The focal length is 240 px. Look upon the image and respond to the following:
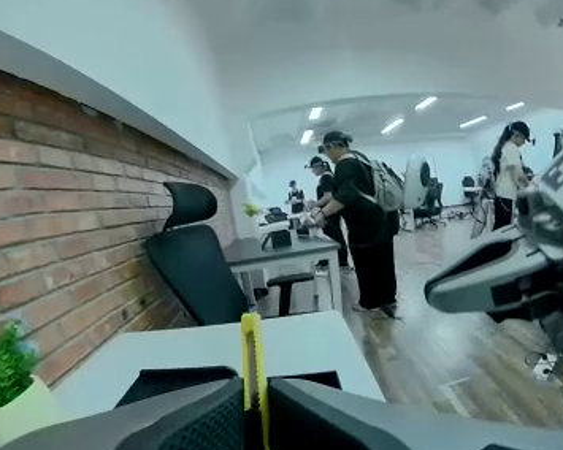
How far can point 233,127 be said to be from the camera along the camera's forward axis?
279.2cm

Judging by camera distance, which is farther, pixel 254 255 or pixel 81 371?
pixel 254 255

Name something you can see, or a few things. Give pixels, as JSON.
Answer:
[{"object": "yellow cutter", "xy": [252, 393]}]

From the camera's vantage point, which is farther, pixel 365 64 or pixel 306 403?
pixel 365 64

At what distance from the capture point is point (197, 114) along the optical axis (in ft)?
4.670

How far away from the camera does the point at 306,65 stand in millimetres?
2710

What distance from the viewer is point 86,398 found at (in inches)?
11.29

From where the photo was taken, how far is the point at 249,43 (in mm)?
2652

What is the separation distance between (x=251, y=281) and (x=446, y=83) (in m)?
3.588

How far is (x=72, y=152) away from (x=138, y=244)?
386 mm

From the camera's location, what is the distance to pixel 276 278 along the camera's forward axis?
1267 millimetres

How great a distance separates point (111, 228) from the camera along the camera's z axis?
0.651m

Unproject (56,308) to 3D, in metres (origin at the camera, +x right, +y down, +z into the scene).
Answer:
(-0.501, 0.169, 0.380)

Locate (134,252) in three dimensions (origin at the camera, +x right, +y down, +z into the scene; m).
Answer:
(-0.513, 0.085, 0.743)

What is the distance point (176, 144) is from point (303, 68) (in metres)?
2.275

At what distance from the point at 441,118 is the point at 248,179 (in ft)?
12.352

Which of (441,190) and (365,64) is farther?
(441,190)

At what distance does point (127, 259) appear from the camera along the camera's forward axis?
696 mm
